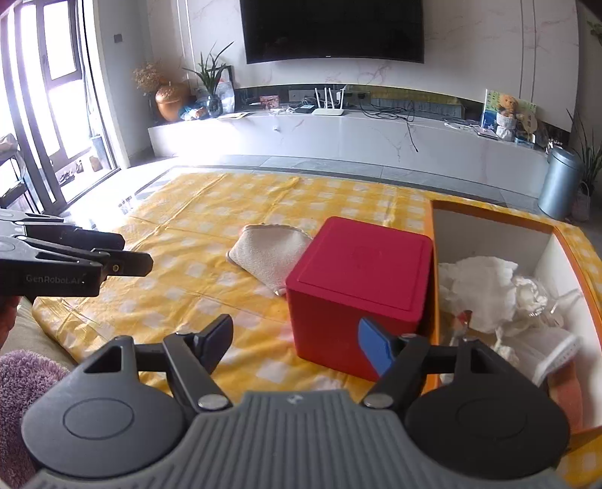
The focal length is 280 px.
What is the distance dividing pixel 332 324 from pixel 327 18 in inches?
73.03

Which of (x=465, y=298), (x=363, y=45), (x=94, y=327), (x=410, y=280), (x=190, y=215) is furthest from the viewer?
(x=363, y=45)

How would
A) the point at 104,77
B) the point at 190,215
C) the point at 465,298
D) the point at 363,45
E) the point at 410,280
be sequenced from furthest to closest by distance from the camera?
the point at 104,77
the point at 363,45
the point at 190,215
the point at 465,298
the point at 410,280

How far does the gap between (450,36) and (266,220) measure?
1754 millimetres

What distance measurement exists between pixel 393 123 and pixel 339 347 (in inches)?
62.46

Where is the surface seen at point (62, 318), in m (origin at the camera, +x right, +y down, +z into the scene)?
(-0.389, 0.107, 0.339)

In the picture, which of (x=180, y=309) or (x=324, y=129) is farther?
(x=324, y=129)

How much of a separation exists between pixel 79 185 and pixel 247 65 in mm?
1910

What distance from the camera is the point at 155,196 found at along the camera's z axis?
0.644 m

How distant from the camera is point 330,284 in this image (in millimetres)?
218

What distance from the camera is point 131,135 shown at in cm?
207.0

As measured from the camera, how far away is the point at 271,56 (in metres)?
1.571

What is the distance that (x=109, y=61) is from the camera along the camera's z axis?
157.1 cm

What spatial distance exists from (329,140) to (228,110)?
878 millimetres

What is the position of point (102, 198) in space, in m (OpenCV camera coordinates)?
(-1.480, -0.419, 1.751)

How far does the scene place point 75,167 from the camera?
7.777 ft

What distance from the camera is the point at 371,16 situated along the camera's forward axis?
1.192 metres

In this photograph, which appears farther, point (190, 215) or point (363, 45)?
point (363, 45)

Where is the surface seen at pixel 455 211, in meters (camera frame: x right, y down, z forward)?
(0.202, -0.054, 0.315)

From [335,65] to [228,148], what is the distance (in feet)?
3.209

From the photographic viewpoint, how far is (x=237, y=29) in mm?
1548

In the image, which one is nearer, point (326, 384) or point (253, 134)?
point (326, 384)

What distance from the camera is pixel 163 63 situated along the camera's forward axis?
6.147ft
